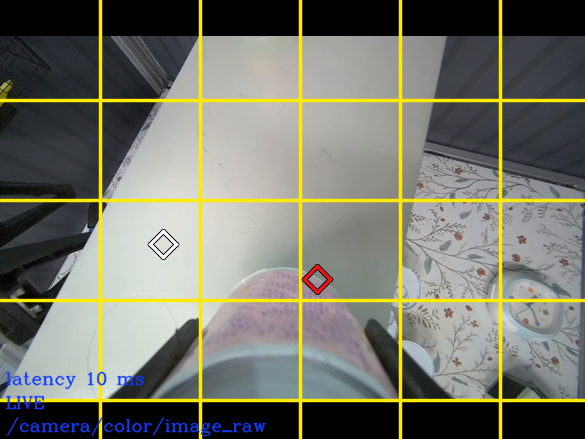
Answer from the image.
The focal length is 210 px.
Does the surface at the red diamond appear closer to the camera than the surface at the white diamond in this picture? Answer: Yes.
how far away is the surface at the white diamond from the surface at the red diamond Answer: 10.8 cm.
